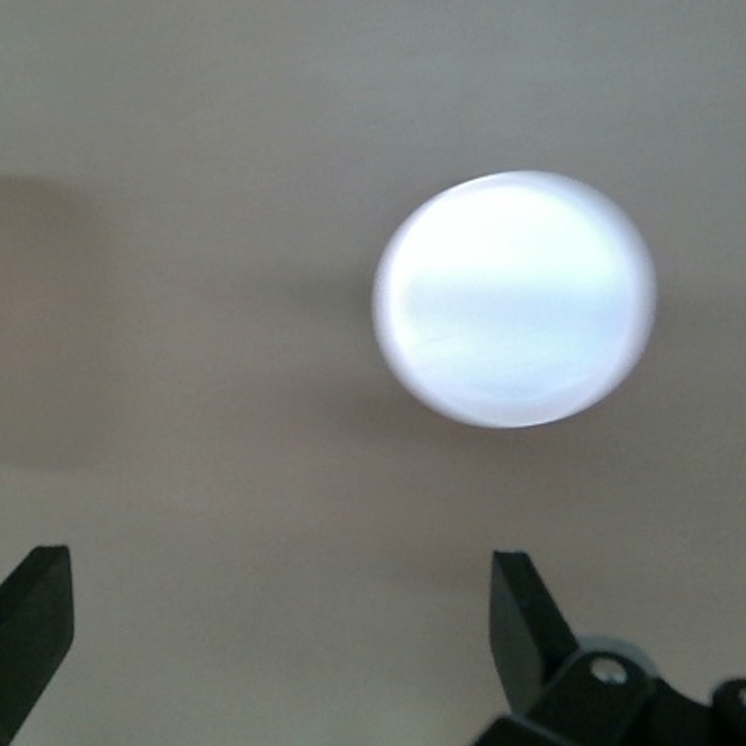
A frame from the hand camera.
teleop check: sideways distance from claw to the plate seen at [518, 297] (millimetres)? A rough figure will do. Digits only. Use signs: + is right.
147
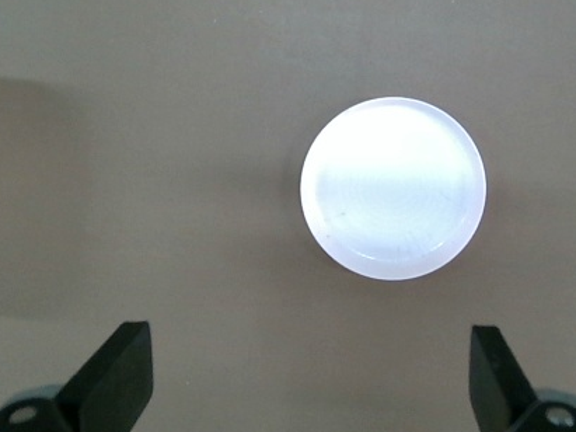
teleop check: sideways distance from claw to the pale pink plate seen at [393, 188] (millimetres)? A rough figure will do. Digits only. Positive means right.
56
